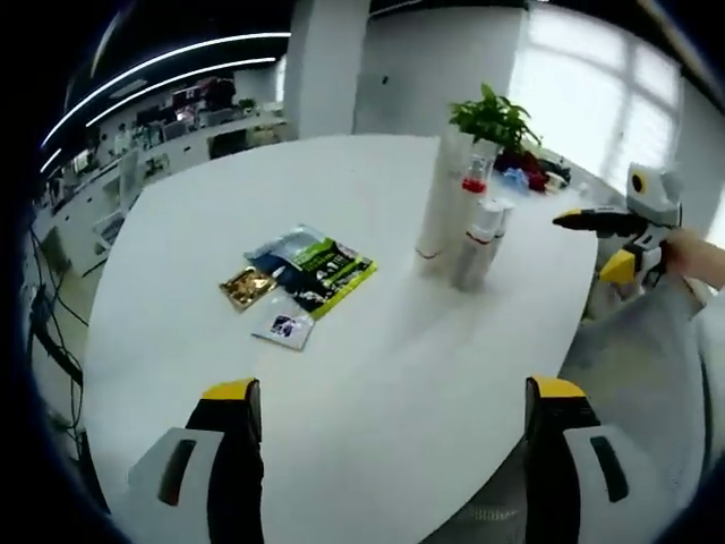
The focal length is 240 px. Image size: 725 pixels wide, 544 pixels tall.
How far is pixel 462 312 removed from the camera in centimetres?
28.3

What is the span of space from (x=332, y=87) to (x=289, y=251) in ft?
8.984

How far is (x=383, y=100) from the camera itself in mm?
2514

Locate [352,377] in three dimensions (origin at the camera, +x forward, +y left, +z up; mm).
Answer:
(207, 30, -91)

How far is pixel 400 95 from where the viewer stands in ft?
7.665

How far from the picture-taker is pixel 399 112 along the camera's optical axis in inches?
97.77

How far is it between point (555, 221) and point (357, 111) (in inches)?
141.07

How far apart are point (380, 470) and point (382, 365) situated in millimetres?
102

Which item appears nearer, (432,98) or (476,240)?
(476,240)

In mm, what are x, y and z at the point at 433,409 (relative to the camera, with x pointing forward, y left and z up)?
(191, -43, -118)

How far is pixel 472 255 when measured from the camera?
10.56 inches

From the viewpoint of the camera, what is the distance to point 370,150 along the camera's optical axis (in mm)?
827

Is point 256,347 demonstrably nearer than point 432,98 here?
Yes

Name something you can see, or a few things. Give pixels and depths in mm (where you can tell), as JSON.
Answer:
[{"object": "bright window", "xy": [606, 79]}, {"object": "round white table", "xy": [374, 374], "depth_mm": 212}]

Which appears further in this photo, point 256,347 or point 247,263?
point 247,263

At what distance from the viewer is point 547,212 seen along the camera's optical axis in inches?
25.05

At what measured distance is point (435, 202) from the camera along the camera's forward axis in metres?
0.250

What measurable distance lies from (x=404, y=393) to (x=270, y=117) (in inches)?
117.75
